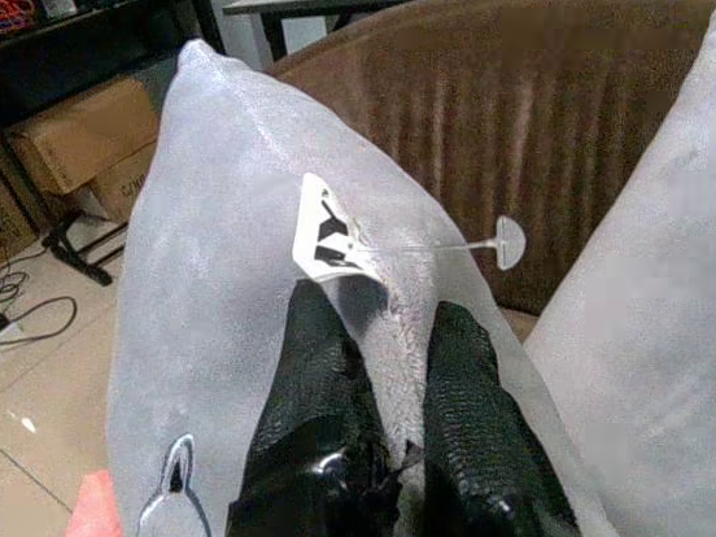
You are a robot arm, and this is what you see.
**Give me the depth of the small white tag at column 324, row 240.**
approximately 0.078 m

**When you look at this photo, can you tell me which of the two, the spot at pixel column 644, row 79 or the spot at pixel column 177, row 223, is positioned farther away from the camera that took it?**
the spot at pixel column 644, row 79

**how far away is the spot at pixel column 602, row 40 from the camera in this shot**
approximately 0.581 m

**quick q: the spot at pixel column 697, row 196 under 0.8 m from the cam? (Y/N)**
Y

**Does the spot at pixel column 614, row 175 appear closer to the camera than the spot at pixel column 266, row 193 in this picture? (Y/N)**
N

**In this picture, how far from the camera is the spot at pixel column 505, row 160?**
approximately 0.645 m

**What is the direct line distance between the spot at pixel column 266, row 193 and the small white tag at column 324, row 240?**
approximately 0.054 m

